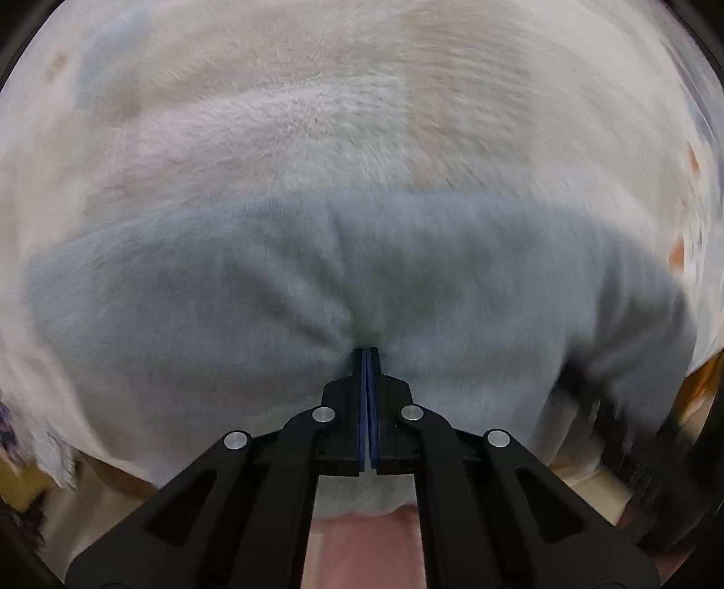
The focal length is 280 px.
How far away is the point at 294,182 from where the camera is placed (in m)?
0.106

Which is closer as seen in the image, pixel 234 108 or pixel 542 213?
pixel 234 108

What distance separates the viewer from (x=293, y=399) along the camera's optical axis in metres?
0.115

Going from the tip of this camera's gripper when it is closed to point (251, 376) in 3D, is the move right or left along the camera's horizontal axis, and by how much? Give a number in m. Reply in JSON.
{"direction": "left", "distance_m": 0.049}

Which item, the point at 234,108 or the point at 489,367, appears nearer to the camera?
the point at 234,108

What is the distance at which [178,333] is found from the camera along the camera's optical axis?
0.109 m

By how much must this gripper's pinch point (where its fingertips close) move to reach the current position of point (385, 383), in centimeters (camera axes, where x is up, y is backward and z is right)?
(0.2, 3.7, 0.9)

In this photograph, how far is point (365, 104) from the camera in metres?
0.099

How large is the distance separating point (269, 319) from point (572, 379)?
163mm

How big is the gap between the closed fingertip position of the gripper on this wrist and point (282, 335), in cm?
4.1

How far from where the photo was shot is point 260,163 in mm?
102

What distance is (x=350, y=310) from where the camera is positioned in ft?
0.371

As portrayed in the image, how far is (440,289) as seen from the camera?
0.375 feet

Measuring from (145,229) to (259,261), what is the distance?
6.7 centimetres

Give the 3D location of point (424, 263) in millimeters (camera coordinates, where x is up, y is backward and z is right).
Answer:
(11, -112, 26)

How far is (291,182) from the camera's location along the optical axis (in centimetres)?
10.6

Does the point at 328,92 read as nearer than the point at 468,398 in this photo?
Yes

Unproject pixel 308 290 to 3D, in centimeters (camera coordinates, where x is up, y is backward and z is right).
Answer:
(0.0, -11.0, -2.1)

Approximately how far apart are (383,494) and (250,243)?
152 mm

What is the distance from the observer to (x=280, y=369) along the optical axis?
0.113 meters

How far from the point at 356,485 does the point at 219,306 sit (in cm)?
11.8

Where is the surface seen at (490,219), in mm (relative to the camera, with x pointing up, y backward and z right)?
(32, -112, 58)

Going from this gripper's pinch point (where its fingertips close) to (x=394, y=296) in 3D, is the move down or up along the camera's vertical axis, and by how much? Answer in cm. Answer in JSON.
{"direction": "up", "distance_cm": 3.2}

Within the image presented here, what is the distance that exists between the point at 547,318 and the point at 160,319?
19.4 centimetres

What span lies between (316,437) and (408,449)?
25mm
